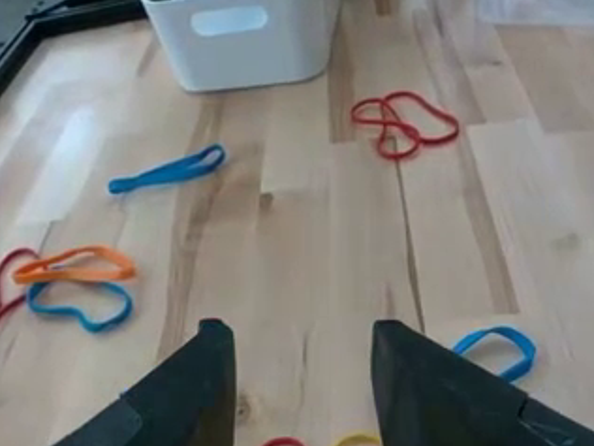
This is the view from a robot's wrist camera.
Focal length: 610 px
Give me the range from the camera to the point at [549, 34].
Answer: 18.4 inches
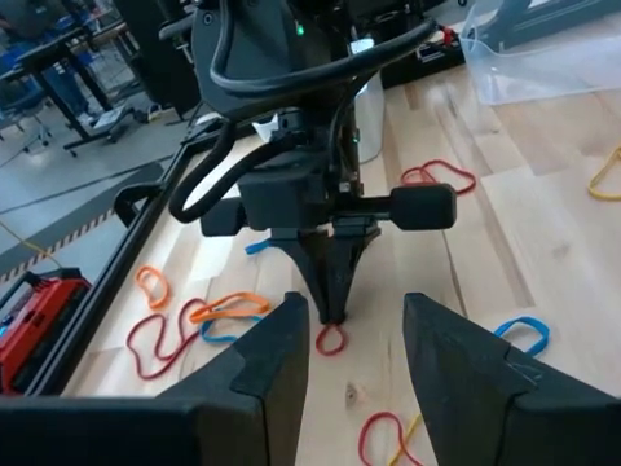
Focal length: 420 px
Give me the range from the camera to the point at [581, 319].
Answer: 9.9 inches
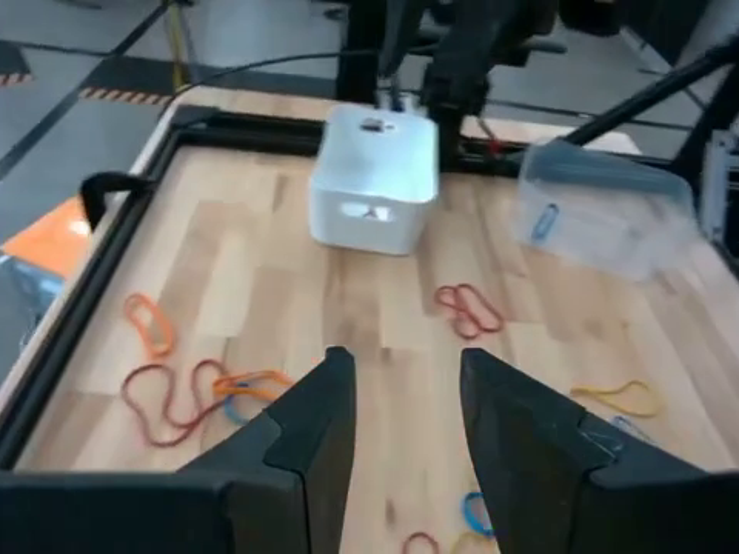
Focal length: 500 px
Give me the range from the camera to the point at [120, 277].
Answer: 19.7 inches
